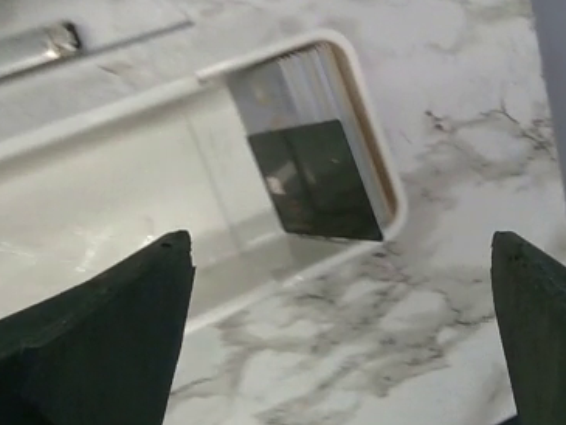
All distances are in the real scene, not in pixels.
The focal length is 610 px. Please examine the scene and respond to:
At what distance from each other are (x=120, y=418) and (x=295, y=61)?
0.178 meters

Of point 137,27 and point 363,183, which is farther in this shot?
point 137,27

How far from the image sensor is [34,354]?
0.086 metres

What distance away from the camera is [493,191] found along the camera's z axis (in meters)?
0.360

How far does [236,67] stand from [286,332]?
0.487ft

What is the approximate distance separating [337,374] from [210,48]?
0.186 metres

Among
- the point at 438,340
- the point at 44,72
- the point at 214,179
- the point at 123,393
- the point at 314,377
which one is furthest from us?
the point at 438,340

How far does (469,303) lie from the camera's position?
36.2 centimetres

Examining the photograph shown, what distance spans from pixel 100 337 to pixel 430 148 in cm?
27.1

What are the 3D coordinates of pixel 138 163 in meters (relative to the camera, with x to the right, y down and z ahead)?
(-0.067, -0.023, 0.295)

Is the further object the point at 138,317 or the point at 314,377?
the point at 314,377

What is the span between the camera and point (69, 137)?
286mm

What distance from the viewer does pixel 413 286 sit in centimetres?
34.9

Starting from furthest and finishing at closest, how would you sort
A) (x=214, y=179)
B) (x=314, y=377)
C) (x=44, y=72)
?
1. (x=314, y=377)
2. (x=214, y=179)
3. (x=44, y=72)

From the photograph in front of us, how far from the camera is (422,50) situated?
0.336 m

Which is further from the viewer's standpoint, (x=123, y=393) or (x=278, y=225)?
(x=278, y=225)

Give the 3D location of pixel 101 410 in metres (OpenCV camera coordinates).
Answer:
(-0.029, 0.032, 0.105)

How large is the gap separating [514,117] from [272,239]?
17.0 cm

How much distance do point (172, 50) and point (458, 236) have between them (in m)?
0.192

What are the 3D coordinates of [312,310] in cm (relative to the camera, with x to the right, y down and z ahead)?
(1.6, 5.3, 33.3)

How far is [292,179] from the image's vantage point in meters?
0.287

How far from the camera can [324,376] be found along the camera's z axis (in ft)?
1.111

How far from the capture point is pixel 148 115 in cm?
29.5
